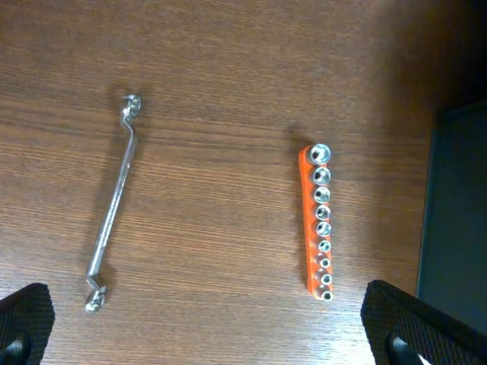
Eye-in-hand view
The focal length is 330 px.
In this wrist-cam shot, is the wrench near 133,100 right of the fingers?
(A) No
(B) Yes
A
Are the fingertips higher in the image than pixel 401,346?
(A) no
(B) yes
B
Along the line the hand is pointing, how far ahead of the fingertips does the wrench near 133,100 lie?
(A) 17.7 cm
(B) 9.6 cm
A
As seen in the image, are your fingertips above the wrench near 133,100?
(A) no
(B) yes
A
